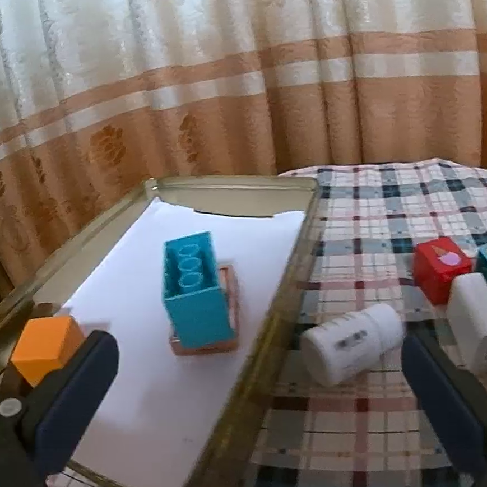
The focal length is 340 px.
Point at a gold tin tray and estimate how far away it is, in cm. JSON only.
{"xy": [278, 296], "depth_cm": 18.4}
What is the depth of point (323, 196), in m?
0.389
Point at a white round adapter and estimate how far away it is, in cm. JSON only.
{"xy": [353, 342], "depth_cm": 17.3}
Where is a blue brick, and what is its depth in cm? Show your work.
Location: (196, 296)
Edge pixels: (164, 304), (223, 288)
Size in the image = √((223 - 164)² + (304 - 288)²) = 61 px
True size ≈ 3.2 cm
Depth = focal length · true size / size in the image = 340 · 3.2 / 61 = 17.8 cm
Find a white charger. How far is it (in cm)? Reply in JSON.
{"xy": [478, 329], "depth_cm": 15.5}
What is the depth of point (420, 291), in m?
0.237
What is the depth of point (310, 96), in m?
0.465
